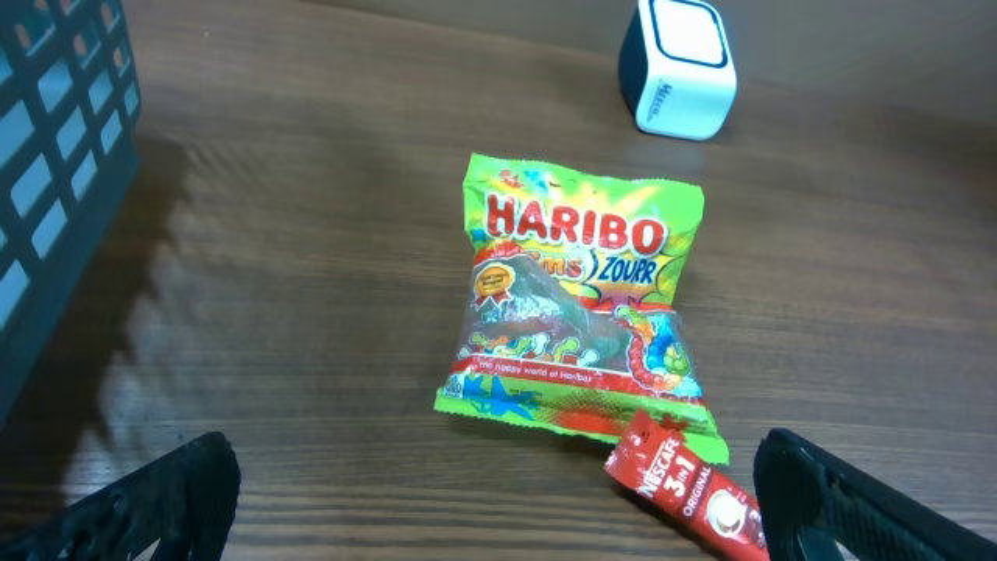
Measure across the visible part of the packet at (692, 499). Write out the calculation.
Actual span ≈ 2.7 cm
Edge pixels: (678, 520), (714, 469)
Span in the image = √((714 − 678)² + (520 − 469)²) = 62 px
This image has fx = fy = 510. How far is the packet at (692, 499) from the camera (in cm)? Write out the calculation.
Distance from the camera = focal length × actual span / span in the image = 510 × 2.7 / 62 = 22.2 cm
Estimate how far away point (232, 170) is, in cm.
32.7
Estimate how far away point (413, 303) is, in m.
0.28
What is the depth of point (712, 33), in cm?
47.0
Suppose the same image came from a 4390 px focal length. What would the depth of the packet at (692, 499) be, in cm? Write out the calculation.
Distance from the camera = focal length × actual span / span in the image = 4390 × 2.7 / 62 = 191.2 cm
